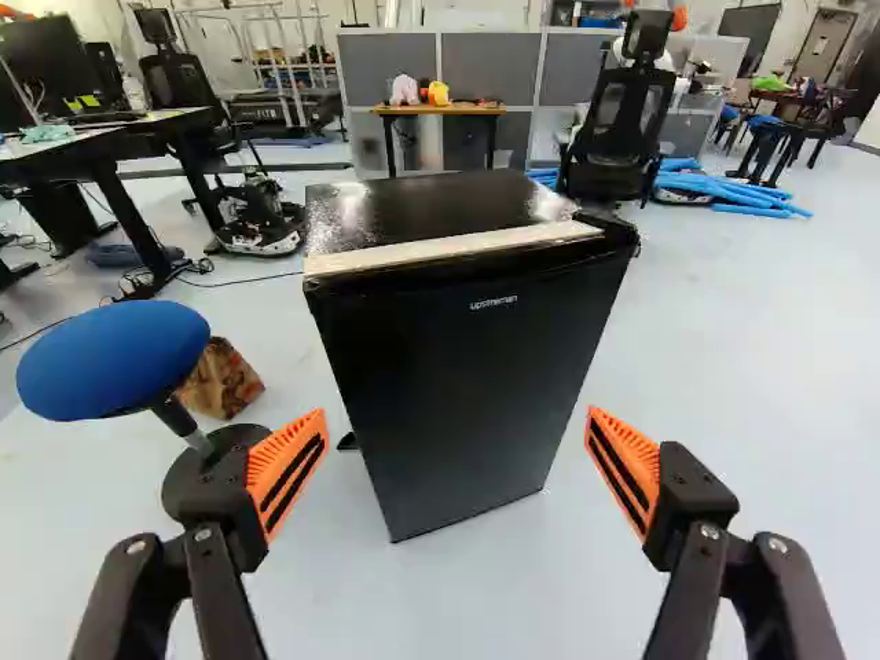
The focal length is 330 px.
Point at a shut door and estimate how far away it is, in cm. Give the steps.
Position in the image: (475, 373)
Opposite edges: (348, 413), (603, 325)
Span in the image = √((603 − 348)² + (413 − 325)²) = 270 px
True span ≈ 44.1 cm
Depth = focal length × true span / span in the image = 330 × 44.1 / 270 = 53.9 cm
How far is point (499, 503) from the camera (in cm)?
92.4
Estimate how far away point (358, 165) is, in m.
3.21
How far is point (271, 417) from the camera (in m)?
1.19
